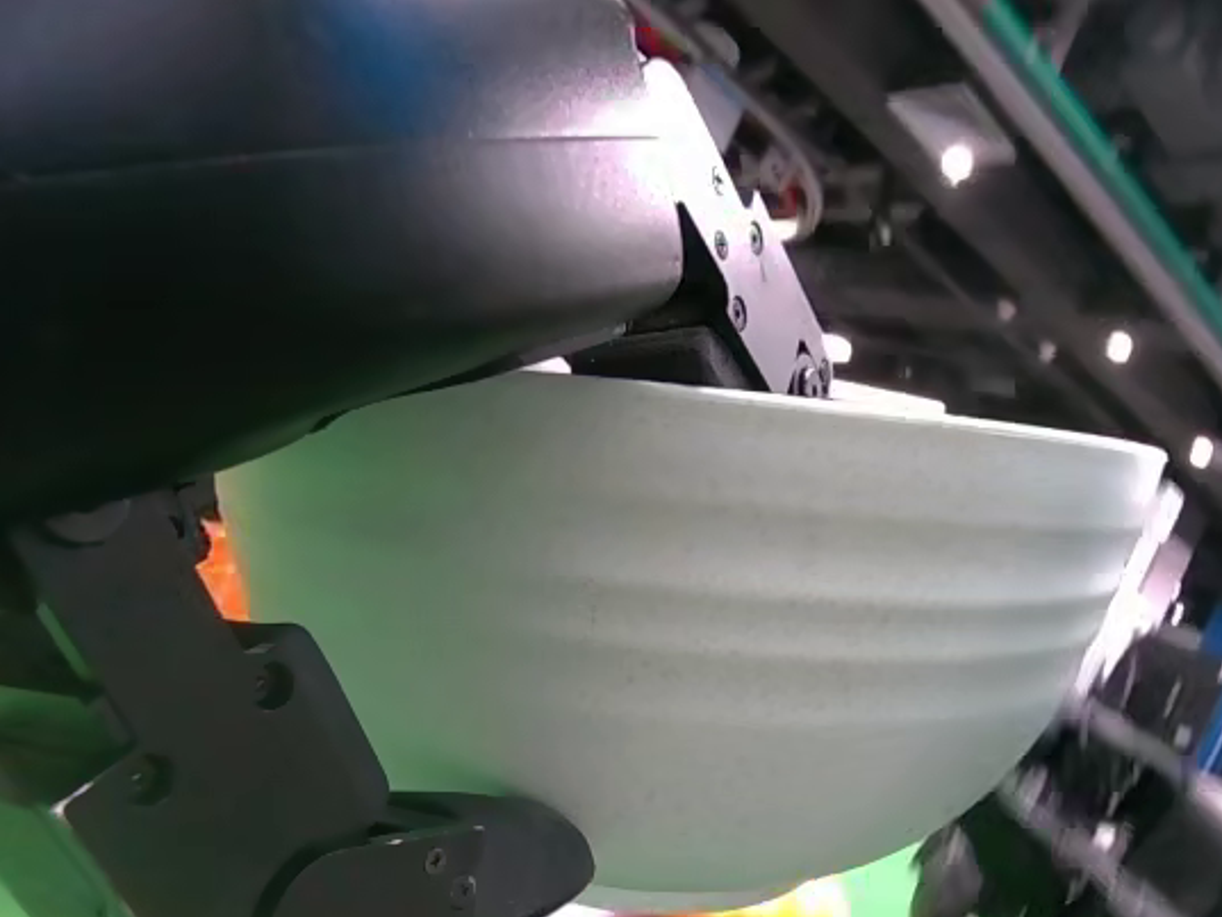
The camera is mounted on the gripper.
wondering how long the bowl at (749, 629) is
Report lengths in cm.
10.6

